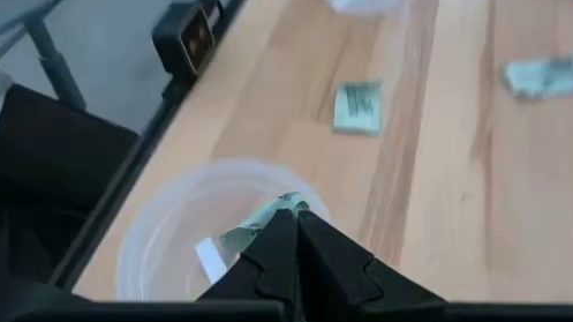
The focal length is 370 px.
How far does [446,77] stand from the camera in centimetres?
30.4

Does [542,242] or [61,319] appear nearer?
[61,319]

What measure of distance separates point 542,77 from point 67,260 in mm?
365

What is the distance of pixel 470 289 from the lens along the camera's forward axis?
0.21 m

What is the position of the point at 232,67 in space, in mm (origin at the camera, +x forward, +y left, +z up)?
(328, 49, 83)

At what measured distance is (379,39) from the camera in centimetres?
33.4

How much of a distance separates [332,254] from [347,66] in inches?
10.37

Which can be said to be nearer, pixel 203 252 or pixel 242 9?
pixel 203 252

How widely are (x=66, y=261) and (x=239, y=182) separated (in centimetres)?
12.6

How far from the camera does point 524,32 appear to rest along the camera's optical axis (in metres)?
0.33

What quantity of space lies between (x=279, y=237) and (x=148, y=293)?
169mm

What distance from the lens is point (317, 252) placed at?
0.262 ft

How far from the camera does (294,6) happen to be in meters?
0.37

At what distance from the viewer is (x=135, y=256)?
0.765 ft

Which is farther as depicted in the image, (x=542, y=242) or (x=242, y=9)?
(x=242, y=9)

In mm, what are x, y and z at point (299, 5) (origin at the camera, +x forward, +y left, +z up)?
(373, -12, 155)

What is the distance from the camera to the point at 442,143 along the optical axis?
26.9 centimetres
